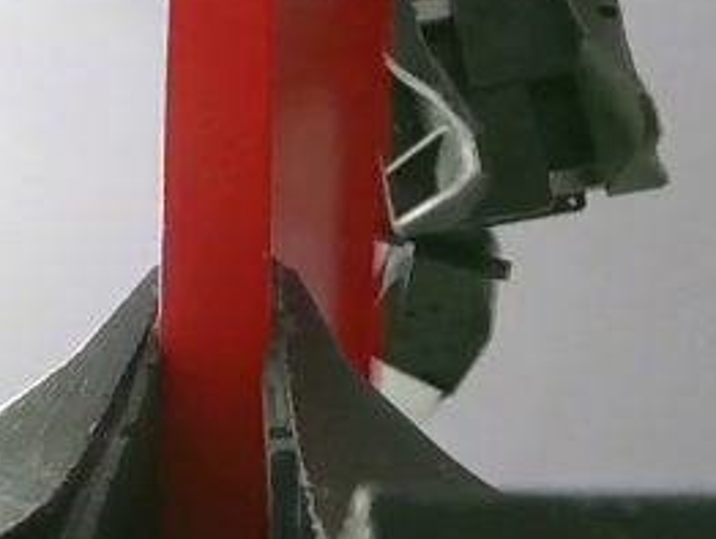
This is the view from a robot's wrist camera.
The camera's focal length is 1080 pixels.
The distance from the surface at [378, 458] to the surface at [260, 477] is 3 centimeters.
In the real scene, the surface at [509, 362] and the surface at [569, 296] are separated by 8 centimeters, point to point.
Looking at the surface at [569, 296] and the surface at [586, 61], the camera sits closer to the surface at [586, 61].
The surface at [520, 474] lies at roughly 98 centimeters from the camera.
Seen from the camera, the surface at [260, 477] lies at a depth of 11 centimeters.
